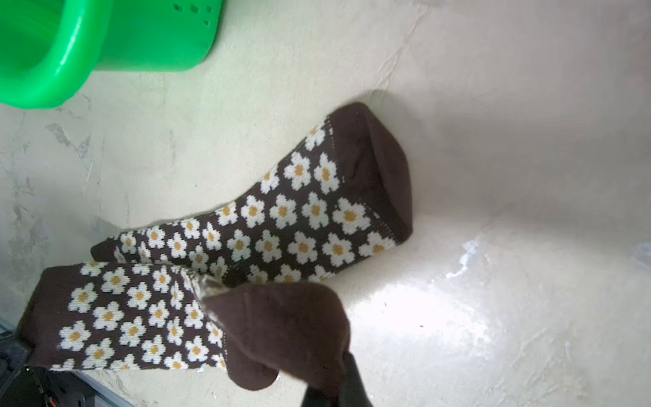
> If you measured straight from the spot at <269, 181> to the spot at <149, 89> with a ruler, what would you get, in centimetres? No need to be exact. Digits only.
13
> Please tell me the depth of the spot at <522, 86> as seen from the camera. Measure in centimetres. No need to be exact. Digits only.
14
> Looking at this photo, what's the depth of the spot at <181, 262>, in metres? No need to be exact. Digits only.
0.24
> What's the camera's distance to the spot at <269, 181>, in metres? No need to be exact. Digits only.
0.20
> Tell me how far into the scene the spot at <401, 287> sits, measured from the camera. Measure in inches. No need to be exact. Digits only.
7
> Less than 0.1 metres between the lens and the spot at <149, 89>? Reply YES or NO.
NO
